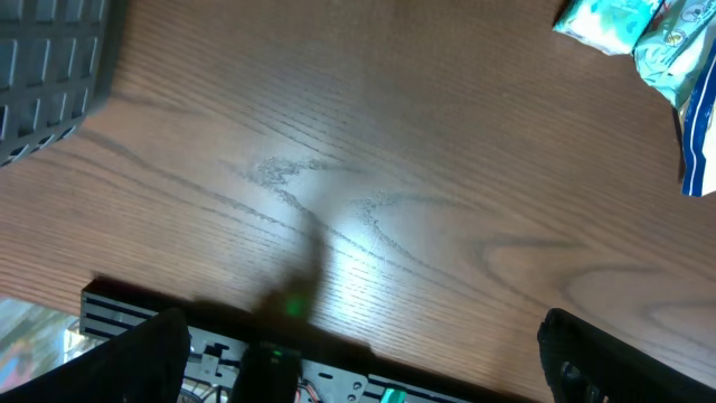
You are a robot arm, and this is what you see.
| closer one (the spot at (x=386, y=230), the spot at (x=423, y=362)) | The spot at (x=386, y=230). |
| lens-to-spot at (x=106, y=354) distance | 7.1 cm. |
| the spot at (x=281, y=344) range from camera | 40.0 cm. |
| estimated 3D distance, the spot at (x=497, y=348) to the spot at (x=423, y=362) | 8.2 cm. |
